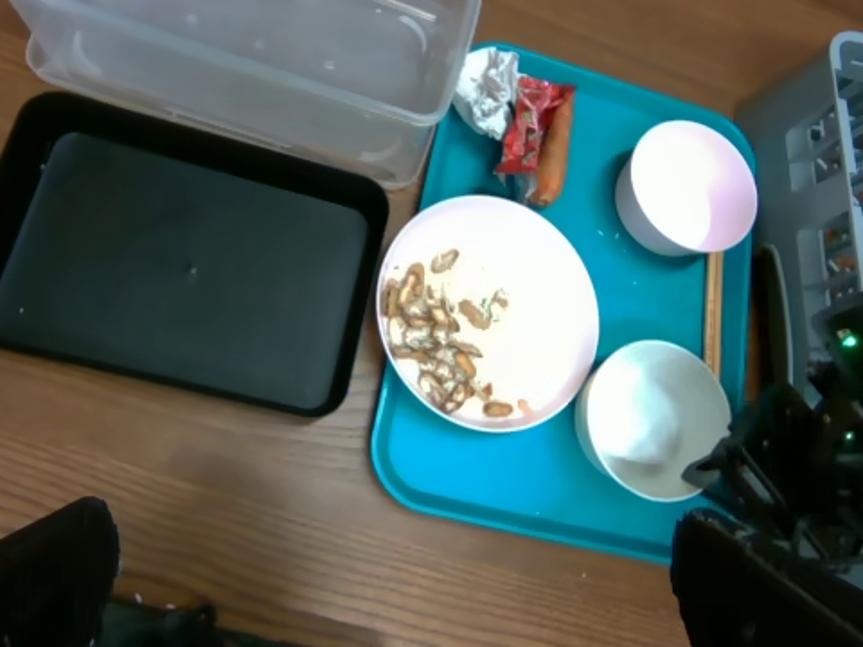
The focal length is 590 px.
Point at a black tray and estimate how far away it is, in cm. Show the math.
Position in the image: (169, 252)
Opposite edges: (136, 374), (194, 131)
Span in the image = √((194 − 136)² + (374 − 131)²) = 250 px
True span ≈ 18.8 cm
Depth = focal length × true span / span in the image = 590 × 18.8 / 250 = 44.4 cm
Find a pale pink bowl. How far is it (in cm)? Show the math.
Position in the image: (685, 187)
Opposite edges: (617, 187), (756, 187)
Span in the image = 756 − 617 = 139 px
True span ≈ 12.4 cm
Depth = focal length × true span / span in the image = 590 × 12.4 / 139 = 52.6 cm
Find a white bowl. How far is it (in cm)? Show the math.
Position in the image: (653, 389)
Opposite edges: (619, 482), (685, 350)
Span in the image = √((685 − 619)² + (482 − 350)²) = 148 px
True span ≈ 12.1 cm
Depth = focal length × true span / span in the image = 590 × 12.1 / 148 = 48.2 cm
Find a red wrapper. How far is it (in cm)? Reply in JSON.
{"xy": [542, 96], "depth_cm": 51.0}
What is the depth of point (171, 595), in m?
0.392
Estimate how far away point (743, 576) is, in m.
0.077
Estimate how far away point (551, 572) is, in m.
0.444
